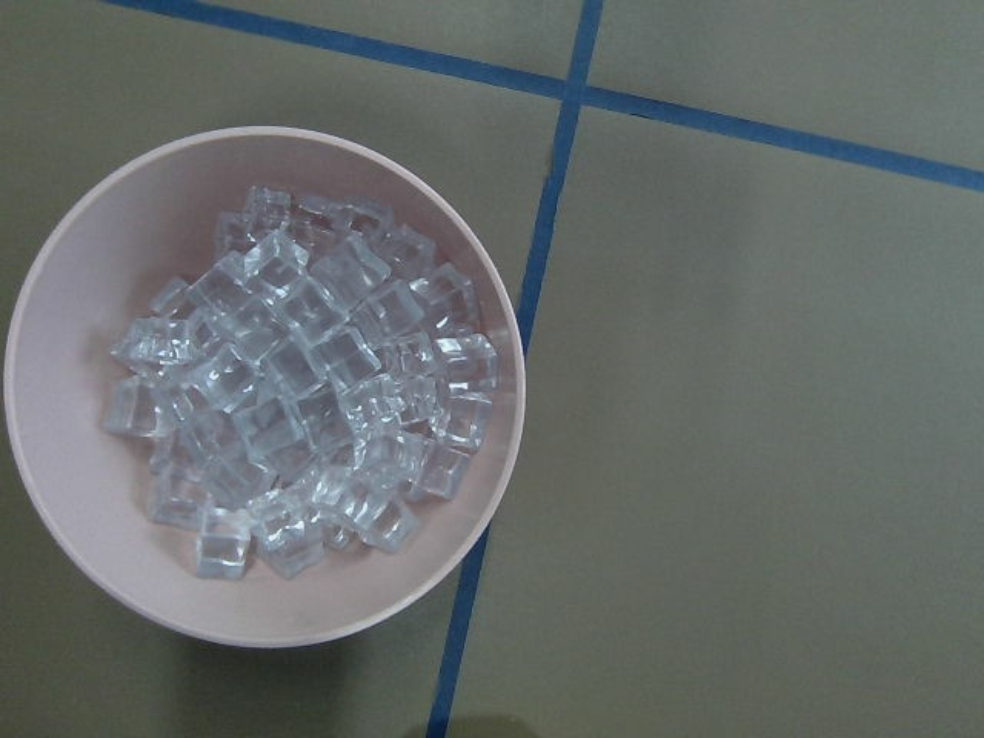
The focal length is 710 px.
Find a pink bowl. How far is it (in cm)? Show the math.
Location: (139, 231)
Endpoints: (264, 128), (264, 646)
Size in pixels = 646 - 128 = 518 px
Physical size ~ 19.9 cm
Distance from the camera = focal length * physical size / size in pixels = 710 * 19.9 / 518 = 27.3 cm
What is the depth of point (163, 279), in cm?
33.4
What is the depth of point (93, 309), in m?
0.307
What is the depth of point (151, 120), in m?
0.366
